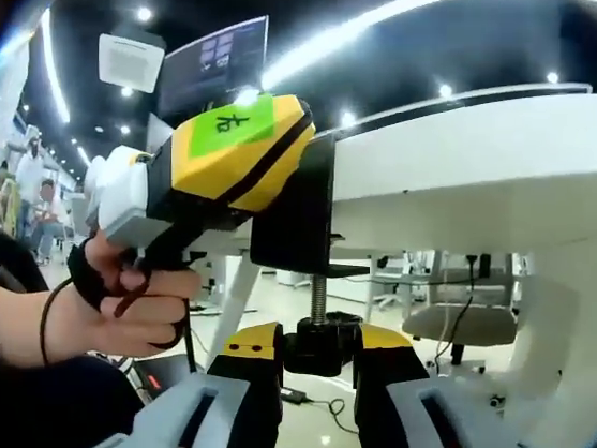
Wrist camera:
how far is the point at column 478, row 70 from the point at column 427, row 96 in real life around 93.9 centimeters
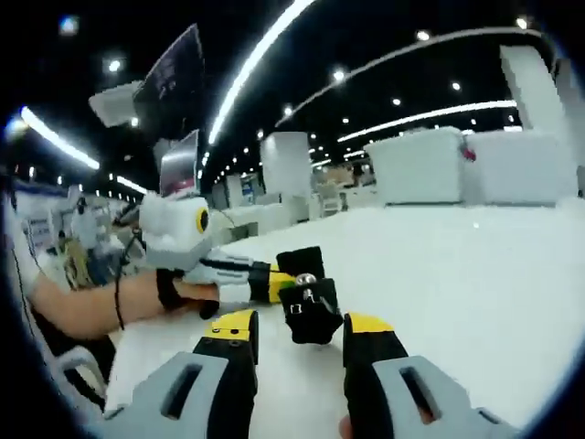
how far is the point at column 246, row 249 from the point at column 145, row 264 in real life around 32.1 centimeters
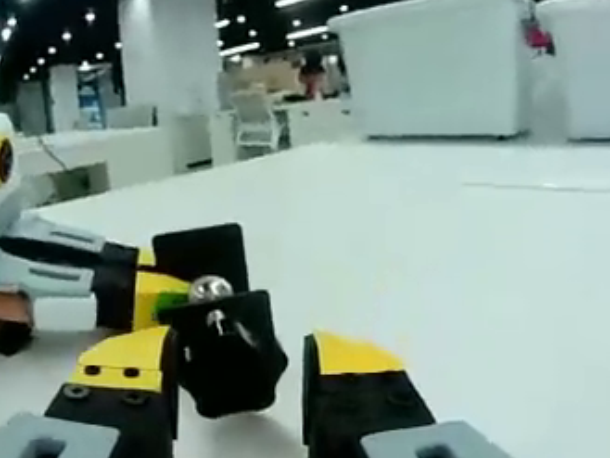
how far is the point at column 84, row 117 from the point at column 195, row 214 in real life around 527.9 centimeters
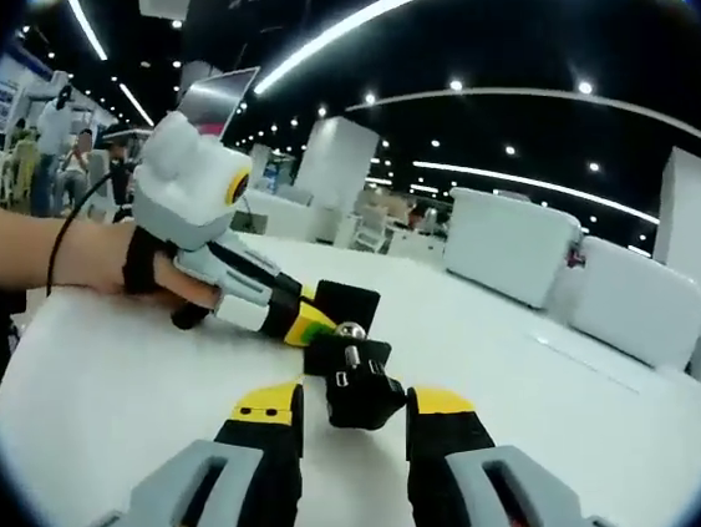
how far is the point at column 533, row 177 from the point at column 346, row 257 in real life around 503.1 centimeters
